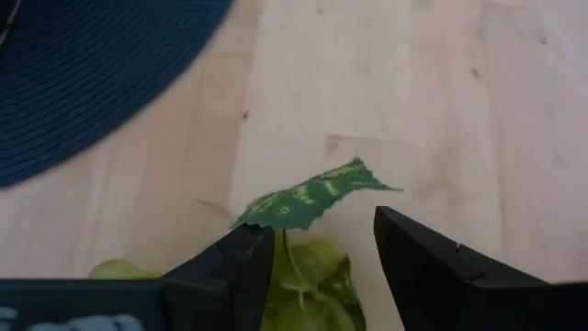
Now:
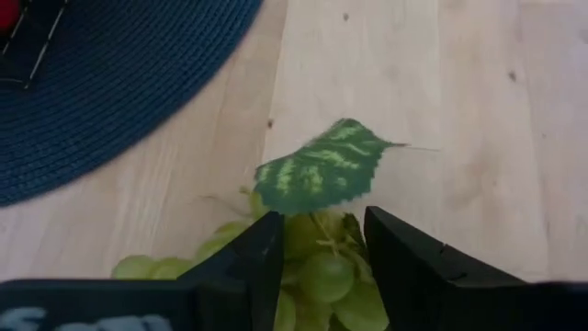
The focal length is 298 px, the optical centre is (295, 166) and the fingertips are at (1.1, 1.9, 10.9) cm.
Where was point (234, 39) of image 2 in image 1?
[209, 29]
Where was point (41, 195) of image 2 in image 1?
[5, 188]
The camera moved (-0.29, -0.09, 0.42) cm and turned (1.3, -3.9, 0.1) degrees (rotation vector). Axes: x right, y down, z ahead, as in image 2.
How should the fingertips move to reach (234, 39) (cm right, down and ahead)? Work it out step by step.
Same point in image 1: (209, 29)
Lens distortion: small
With the camera's turn undone = (209, 29) rotated by (-1.3, 3.9, -0.1) degrees = (231, 39)
Shift in x = 231 − 234 = -3 px, too small to triangulate
Depth ≈ 17.9 cm
Right of the camera = (x − centre x) × depth ÷ focal length = (234 − 295) × 17.9 ÷ 298 = -3.7 cm
Down from the camera = (y − centre y) × depth ÷ focal length = (39 − 166) × 17.9 ÷ 298 = -7.6 cm
Offset = (right, down, depth) − fingertips = (-3.7, -7.6, 17.9) − (1.1, 1.9, 10.9) = (-4.8, -9.5, 7.0) cm
Would closing now pinch that exact spot? no
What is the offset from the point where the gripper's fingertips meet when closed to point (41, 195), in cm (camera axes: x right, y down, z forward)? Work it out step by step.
Same point in image 1: (5, 188)
Lens distortion: small
With the camera's turn undone = (5, 188) rotated by (-1.3, 3.9, -0.1) degrees = (42, 194)
Shift in x = 42 − 41 = 1 px, too small to triangulate
Depth ≈ 15.8 cm
Right of the camera ≈ -13.7 cm
Down from the camera ≈ 1.5 cm
Offset = (right, down, depth) − fingertips = (-13.7, 1.5, 15.8) − (1.1, 1.9, 10.9) = (-14.8, -0.4, 4.9) cm
Would closing now pinch that exact spot? no
